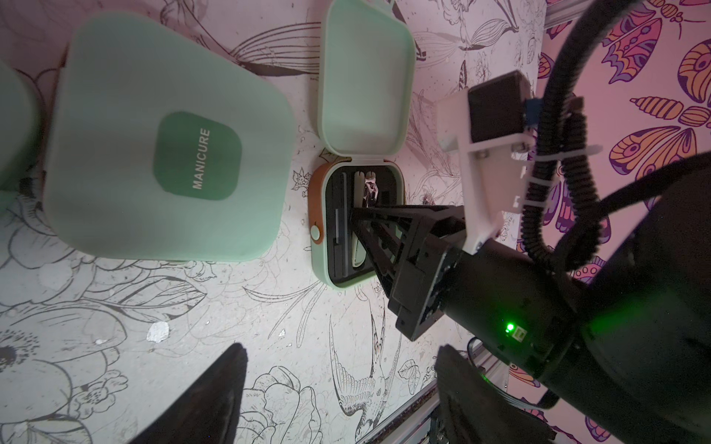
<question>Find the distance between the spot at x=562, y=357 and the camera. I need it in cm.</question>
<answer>It's roughly 12 centimeters from the lens.</answer>
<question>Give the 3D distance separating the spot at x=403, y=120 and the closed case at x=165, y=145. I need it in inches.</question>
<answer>Best guess: 9 inches.</answer>
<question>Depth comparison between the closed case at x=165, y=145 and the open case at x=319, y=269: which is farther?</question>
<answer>The more distant is the open case.</answer>
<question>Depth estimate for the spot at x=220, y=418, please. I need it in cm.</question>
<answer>It's 8 centimeters away.</answer>
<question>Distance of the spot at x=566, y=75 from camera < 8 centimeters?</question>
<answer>No</answer>
